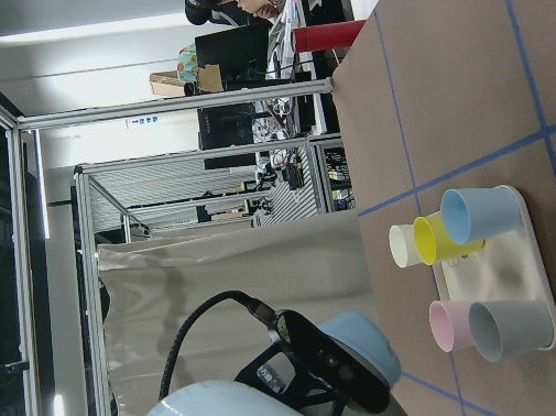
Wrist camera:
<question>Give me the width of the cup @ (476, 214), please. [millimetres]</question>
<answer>around 66 mm</answer>
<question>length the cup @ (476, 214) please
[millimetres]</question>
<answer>around 98 mm</answer>
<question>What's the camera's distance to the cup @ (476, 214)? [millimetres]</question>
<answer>around 656 mm</answer>
